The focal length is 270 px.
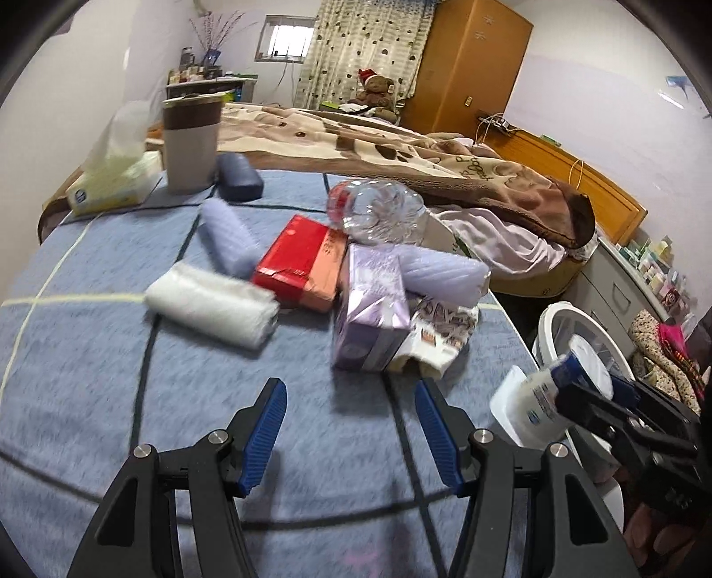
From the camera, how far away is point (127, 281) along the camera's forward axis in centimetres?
17.7

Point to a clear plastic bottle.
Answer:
[378,213]

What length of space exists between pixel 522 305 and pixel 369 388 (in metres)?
1.29

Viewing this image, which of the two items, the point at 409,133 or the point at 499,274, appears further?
the point at 409,133

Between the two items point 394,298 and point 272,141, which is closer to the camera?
point 394,298

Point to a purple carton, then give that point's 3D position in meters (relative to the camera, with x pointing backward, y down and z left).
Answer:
(374, 306), at (-0.151, -0.003, -0.012)

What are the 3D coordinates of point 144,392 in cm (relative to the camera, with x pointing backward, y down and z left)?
(-12.7, 5.0, 12.8)

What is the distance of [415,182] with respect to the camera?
1.784 ft

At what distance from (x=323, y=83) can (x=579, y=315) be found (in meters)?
2.64

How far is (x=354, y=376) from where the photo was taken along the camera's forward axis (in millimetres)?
176

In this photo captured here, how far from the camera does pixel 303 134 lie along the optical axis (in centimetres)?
80.3

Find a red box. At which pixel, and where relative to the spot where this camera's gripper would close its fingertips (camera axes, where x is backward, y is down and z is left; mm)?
(302, 258), offset (-77, -77, 39)

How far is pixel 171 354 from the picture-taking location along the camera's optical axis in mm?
150

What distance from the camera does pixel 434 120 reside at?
162.4 cm

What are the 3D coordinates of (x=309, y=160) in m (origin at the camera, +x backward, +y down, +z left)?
(-0.593, -0.371, 0.107)

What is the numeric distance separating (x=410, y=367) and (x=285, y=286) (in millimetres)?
104

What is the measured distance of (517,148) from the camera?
4.483ft

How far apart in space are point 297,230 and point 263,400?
0.17 metres

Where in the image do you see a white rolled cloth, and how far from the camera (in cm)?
(213, 305), 16.4 cm

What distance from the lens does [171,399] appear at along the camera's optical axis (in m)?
0.13

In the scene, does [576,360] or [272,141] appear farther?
[272,141]
